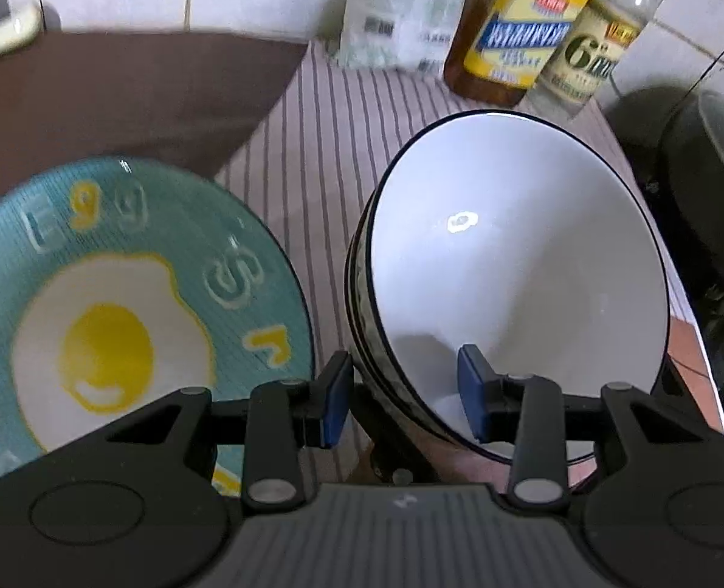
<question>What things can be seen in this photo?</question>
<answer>There is a teal dish with an egg design, a white dish with a dark rim, a striped cloth, two bottles, a plastic packet, part of a dark round object and a black gripper.</answer>
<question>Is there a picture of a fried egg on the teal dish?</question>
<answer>Yes, there is.</answer>
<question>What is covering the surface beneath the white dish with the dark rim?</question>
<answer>It is covered by a light cloth with dark stripes.</answer>
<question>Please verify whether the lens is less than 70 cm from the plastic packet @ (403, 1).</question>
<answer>Yes.</answer>
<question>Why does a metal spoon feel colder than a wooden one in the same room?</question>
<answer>Metal conducts heat away from your hand faster than wood does.</answer>
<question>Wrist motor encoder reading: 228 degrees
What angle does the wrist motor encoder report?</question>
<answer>228 degrees</answer>
